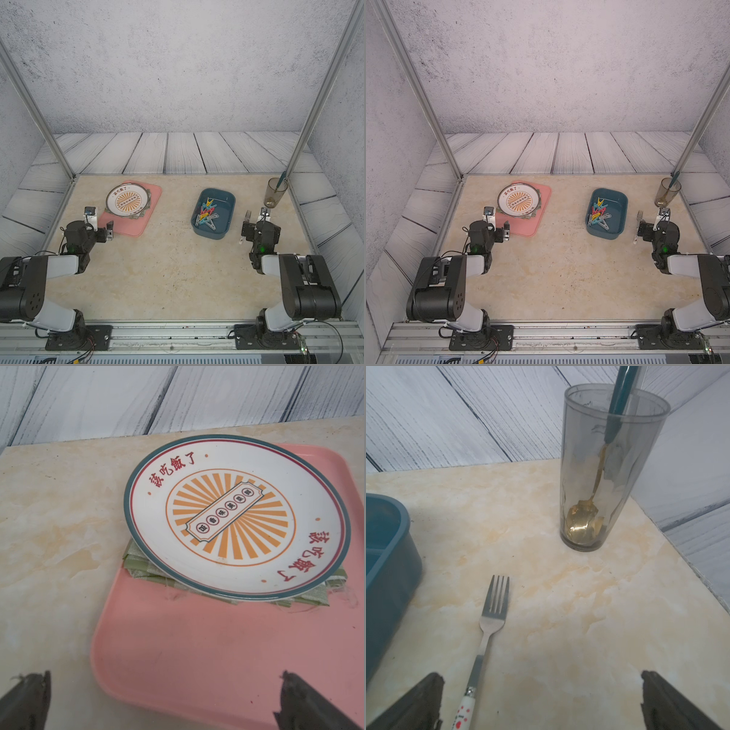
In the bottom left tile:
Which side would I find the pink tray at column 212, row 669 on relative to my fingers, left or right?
Hmm, right.

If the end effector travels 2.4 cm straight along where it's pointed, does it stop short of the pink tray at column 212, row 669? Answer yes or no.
yes

